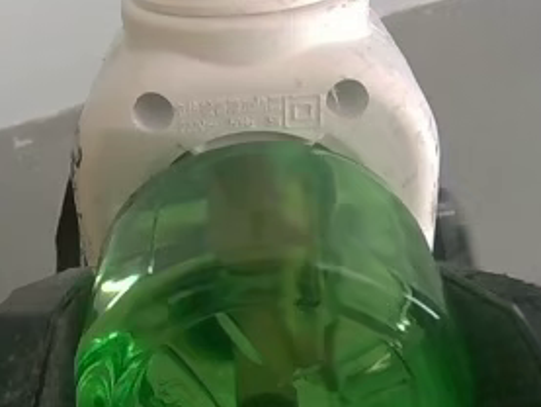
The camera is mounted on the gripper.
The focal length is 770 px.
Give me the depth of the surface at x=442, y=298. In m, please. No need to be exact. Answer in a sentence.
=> The distance between the lens and the surface at x=442, y=298 is 0.08 m.
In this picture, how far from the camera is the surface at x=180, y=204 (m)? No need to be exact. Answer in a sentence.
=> The surface at x=180, y=204 has a depth from the camera of 0.09 m.
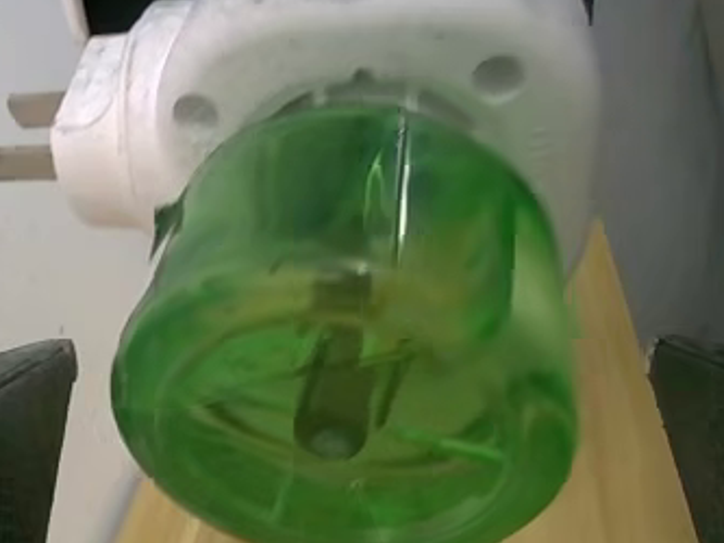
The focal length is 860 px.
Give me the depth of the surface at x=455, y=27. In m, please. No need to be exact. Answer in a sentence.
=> The distance between the lens and the surface at x=455, y=27 is 0.10 m.
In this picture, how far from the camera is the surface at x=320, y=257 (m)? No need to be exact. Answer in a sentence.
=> The surface at x=320, y=257 has a depth from the camera of 0.08 m.
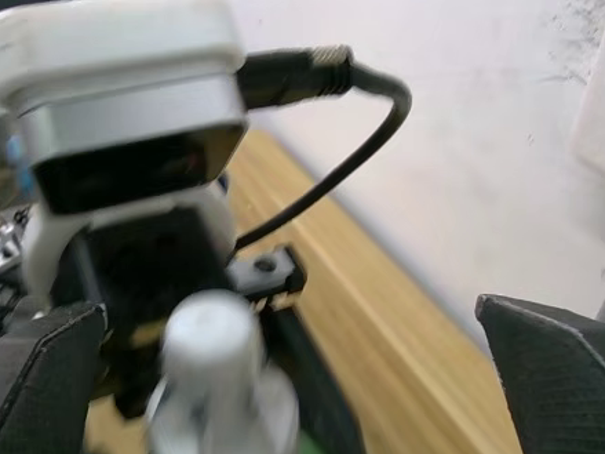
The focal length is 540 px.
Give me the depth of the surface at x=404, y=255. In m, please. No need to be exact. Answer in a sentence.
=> The distance between the lens and the surface at x=404, y=255 is 0.48 m.
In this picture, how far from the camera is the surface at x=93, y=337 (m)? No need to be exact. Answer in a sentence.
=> The surface at x=93, y=337 has a depth from the camera of 0.09 m.
